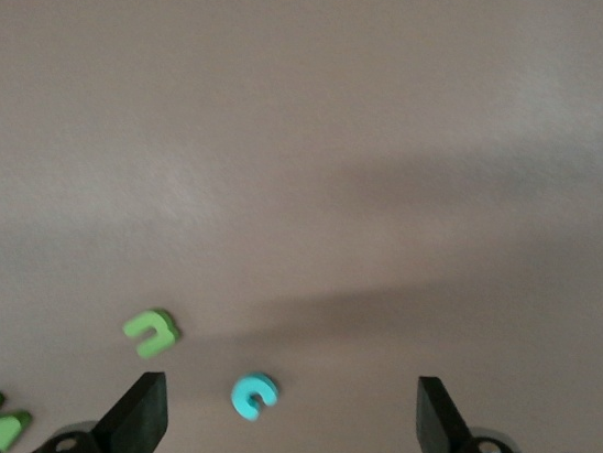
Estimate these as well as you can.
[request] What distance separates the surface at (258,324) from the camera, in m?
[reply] 0.26 m.
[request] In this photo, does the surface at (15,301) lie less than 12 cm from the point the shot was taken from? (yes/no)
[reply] No.
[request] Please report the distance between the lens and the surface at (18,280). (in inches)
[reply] 10 in.
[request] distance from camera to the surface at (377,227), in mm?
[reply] 248 mm.
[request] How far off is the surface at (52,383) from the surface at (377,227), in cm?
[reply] 22 cm.
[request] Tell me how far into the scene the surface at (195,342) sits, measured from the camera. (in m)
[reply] 0.26 m.
